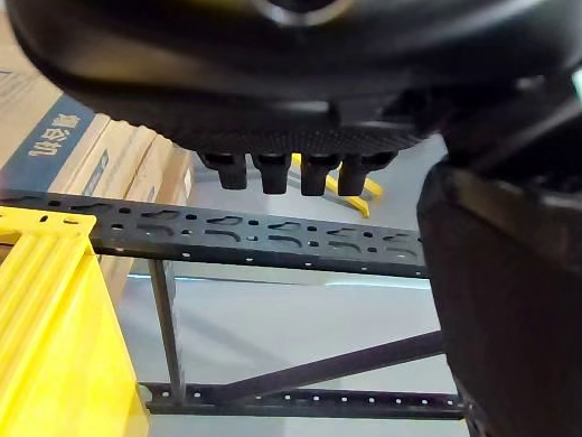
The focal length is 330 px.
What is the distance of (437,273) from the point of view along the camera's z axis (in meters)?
0.066

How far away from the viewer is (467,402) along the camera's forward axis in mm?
71

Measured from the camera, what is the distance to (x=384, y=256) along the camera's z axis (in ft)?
1.039

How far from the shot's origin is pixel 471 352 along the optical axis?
63mm

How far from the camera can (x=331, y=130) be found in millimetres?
63

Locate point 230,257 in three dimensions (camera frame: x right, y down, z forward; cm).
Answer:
(-5.4, 3.6, 29.9)

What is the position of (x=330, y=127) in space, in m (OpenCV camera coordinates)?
(0.007, -0.016, 0.062)

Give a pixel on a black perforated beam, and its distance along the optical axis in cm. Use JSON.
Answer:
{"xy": [251, 245], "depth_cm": 29.9}

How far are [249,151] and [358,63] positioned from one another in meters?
0.038

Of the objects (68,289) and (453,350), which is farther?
(68,289)

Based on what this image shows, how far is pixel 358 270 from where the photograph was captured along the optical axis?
0.318 m

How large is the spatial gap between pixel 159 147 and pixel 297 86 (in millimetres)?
943

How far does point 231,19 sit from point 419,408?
75.4 centimetres

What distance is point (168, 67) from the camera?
51mm

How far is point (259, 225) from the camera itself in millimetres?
317

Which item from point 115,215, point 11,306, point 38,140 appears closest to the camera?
point 11,306

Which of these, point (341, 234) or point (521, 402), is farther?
point (341, 234)

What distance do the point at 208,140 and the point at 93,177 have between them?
0.583m
